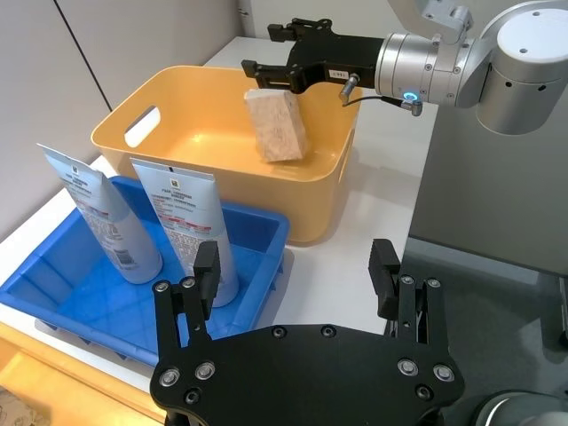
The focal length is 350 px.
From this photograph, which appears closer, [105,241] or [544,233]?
[105,241]

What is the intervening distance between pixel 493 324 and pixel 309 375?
4.149 feet

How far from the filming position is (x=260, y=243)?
0.416m

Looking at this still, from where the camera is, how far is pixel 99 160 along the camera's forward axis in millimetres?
573

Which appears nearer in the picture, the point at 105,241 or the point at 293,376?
the point at 293,376

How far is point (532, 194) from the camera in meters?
0.960

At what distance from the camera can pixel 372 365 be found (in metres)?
0.110

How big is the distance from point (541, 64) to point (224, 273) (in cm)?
31.1

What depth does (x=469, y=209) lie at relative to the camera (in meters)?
1.083

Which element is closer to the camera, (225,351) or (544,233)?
(225,351)

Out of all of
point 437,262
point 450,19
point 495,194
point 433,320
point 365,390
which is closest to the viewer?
point 365,390

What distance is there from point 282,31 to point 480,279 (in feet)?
3.916

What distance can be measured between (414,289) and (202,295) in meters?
0.091

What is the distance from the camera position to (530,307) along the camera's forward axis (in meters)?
1.162

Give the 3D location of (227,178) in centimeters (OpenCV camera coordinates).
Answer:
(-5.9, -3.7, 36.8)

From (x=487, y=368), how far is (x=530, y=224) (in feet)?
1.479

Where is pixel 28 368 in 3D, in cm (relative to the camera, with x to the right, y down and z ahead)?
(-26.2, 15.9, 35.4)

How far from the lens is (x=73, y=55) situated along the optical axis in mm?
513

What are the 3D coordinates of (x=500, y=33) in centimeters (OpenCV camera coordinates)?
(16.8, -14.0, 26.7)

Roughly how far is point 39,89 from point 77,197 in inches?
10.96

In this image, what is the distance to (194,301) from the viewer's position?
0.482 ft

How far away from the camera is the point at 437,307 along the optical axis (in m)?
0.143

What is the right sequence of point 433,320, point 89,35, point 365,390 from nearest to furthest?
point 365,390 < point 433,320 < point 89,35
